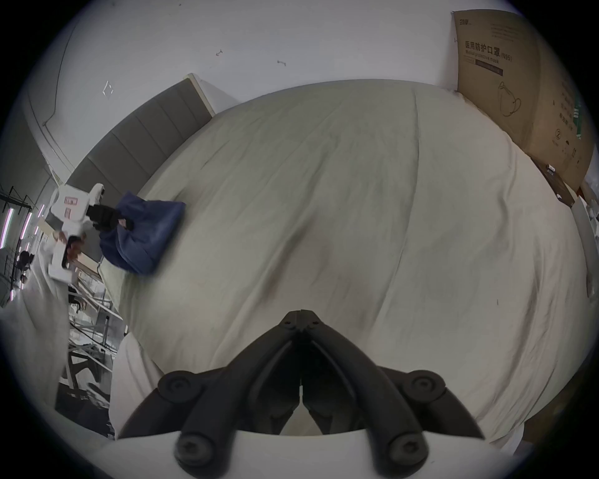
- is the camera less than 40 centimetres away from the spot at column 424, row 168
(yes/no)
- Yes.
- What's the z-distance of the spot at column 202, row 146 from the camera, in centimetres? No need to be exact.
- It's roughly 54 centimetres from the lens.
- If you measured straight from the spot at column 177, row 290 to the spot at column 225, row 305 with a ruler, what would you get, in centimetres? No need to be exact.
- Close to 10 centimetres.
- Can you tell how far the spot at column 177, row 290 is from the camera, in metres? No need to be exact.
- I'd say 0.21 metres.
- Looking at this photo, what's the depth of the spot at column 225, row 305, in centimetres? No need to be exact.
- Roughly 18 centimetres from the viewpoint.
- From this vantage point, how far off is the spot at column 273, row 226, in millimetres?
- The spot at column 273, row 226 sits about 224 millimetres away.
